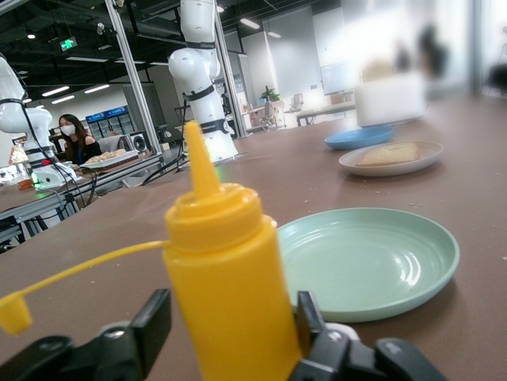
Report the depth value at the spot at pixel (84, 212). 0.816 meters.
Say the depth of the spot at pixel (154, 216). 0.648 meters.
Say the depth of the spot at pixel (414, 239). 0.322 meters.
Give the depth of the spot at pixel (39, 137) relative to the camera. 1.449 meters.
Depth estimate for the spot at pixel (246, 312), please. 0.111 meters.
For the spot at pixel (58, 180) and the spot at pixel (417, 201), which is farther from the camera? The spot at pixel (58, 180).
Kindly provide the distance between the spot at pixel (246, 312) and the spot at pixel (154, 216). 0.577 meters.
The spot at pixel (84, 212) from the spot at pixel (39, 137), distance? 0.911 meters.
